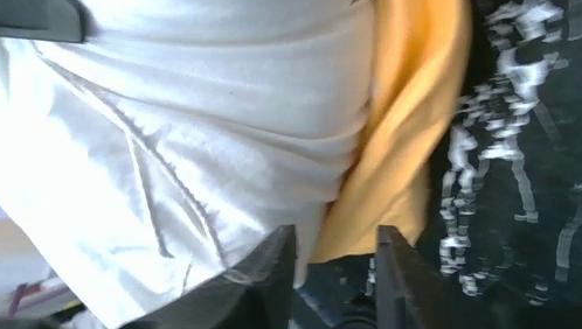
Depth of the spot at pixel x=254, y=214 from the viewer? Answer in a sentence.
Seen from the camera, the spot at pixel x=254, y=214 lies at a depth of 24.8 centimeters.

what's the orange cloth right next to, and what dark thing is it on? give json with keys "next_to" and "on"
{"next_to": "white fabric", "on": "dark surface with white streaks"}

How far does the spot at pixel x=449, y=12 lie from the point of view of this shot? Answer in a sentence.
Along the camera's viewing axis, the spot at pixel x=449, y=12 is 23.0 centimeters out.

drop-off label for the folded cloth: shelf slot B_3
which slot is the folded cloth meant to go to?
shelf slot B_3

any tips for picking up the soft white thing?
pinch a fold gently, lift slowly

In this picture, how far from the camera is the spot at pixel x=181, y=179? Answer in a sentence.
The estimated depth of the spot at pixel x=181, y=179 from the camera is 23.8 centimeters.

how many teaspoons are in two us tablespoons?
two us tablespoons is six teaspoons.

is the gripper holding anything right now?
nothing clearly held, jaws look open

What's the camera depth reading for the spot near x=189, y=65? Answer in a sentence.
The distance between the camera and the spot near x=189, y=65 comes out to 22.2 centimeters.

